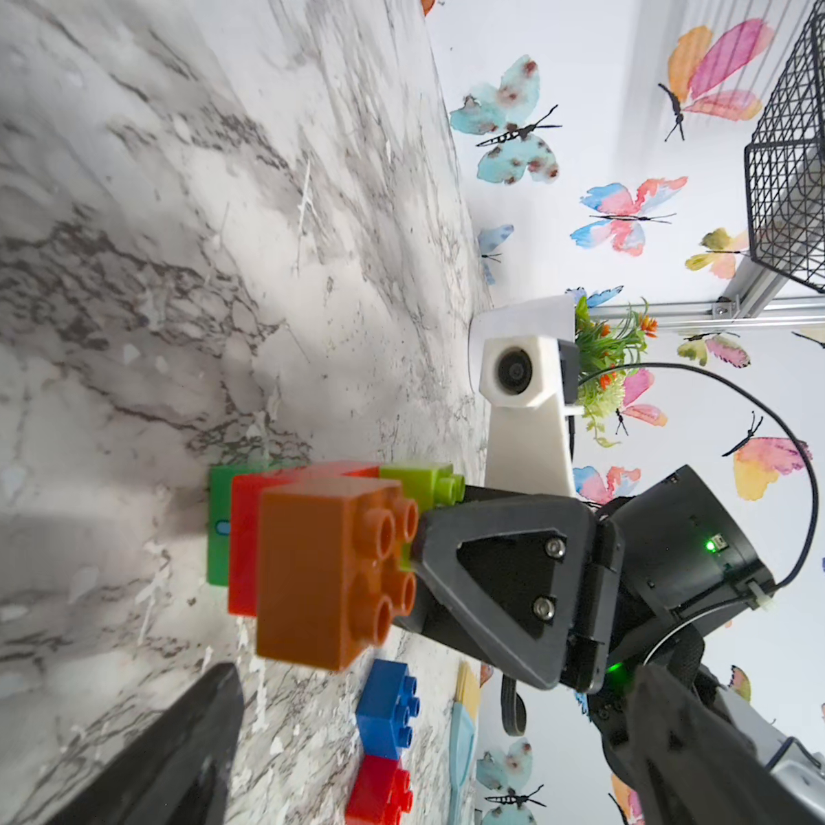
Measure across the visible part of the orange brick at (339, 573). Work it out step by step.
True size ≈ 3.4 cm
Opposite edges: (259, 572), (413, 575)
Apparent size = √((413 - 259)² + (575 - 572)²) = 154 px
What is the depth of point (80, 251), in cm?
9.9
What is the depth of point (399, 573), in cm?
10.6
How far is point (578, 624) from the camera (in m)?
0.16
